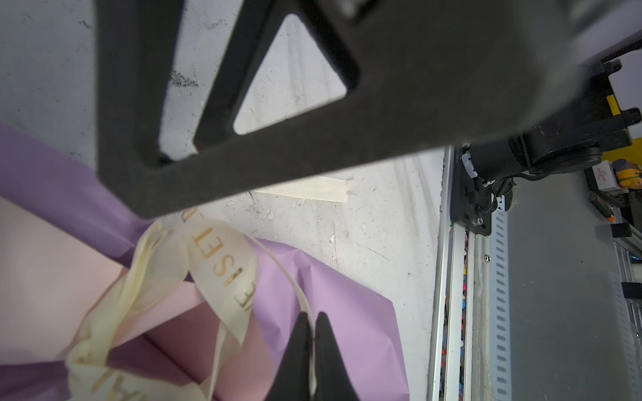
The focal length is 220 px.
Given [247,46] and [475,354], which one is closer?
[247,46]

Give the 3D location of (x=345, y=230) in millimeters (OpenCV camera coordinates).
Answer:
(31, 32, 233)

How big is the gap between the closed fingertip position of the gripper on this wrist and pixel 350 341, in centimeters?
7.3

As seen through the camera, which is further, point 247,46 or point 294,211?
point 294,211

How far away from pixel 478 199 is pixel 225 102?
13.69 inches

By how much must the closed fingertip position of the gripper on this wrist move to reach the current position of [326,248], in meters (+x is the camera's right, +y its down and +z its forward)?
(0.012, -0.005, 0.126)

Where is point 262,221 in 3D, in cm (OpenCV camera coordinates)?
(-4.7, 2.0, 20.1)

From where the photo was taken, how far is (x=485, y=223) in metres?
0.32

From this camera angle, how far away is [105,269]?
0.296ft

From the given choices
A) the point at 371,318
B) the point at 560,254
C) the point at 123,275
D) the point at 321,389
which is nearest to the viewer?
the point at 321,389

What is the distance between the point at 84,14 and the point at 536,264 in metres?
0.61

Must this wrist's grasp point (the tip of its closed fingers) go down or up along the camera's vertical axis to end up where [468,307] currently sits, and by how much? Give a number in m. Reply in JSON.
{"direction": "down", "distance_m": 0.078}

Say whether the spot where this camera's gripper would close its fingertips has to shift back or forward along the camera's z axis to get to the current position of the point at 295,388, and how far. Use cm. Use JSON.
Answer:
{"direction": "back", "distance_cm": 3.5}

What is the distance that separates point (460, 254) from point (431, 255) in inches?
2.19

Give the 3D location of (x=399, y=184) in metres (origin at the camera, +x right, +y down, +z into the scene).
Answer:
(0.104, -0.015, 0.278)

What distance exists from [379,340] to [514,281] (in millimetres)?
293

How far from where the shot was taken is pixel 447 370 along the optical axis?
0.25 m

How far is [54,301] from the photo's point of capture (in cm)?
7.8

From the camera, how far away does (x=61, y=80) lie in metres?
0.17

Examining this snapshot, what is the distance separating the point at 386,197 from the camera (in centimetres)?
26.4

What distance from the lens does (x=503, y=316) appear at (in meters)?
0.30

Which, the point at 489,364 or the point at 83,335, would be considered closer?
the point at 83,335

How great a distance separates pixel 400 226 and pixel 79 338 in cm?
26.0

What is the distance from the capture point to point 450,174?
32.3 cm

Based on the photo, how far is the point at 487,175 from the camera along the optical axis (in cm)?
31.6

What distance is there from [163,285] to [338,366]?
2.92 inches

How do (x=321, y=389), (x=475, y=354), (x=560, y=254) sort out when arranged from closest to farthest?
(x=321, y=389) → (x=475, y=354) → (x=560, y=254)
